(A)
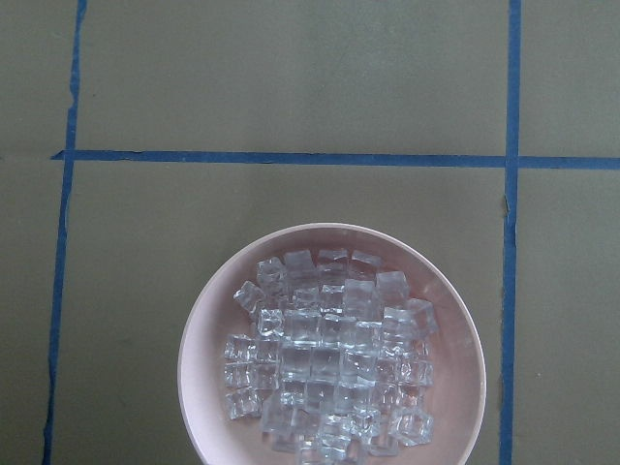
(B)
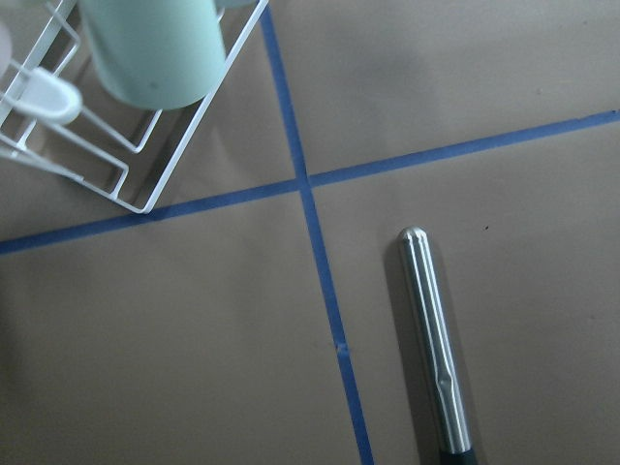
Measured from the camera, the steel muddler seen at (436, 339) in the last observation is 14 inches away.
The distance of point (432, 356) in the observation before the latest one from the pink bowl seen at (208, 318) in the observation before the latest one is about 7 inches.
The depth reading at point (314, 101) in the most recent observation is 14 inches.
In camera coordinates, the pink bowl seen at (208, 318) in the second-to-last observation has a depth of 13 inches.
